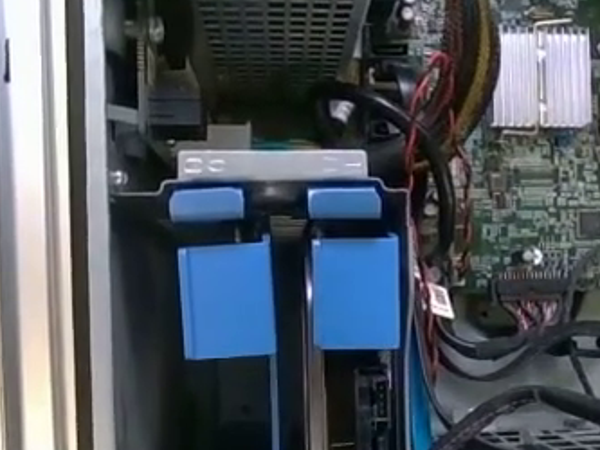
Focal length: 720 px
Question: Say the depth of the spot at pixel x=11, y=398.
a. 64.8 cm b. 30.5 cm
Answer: b. 30.5 cm

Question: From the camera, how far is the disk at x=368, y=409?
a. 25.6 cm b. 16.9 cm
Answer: b. 16.9 cm

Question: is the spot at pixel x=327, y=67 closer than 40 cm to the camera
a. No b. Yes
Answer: b. Yes

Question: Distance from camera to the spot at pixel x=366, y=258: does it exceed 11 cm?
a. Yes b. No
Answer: a. Yes

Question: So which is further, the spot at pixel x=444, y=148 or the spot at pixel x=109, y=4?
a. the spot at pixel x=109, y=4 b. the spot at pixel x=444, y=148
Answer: b. the spot at pixel x=444, y=148

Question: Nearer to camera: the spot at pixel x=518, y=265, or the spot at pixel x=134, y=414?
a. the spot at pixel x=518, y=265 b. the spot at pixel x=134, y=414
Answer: b. the spot at pixel x=134, y=414

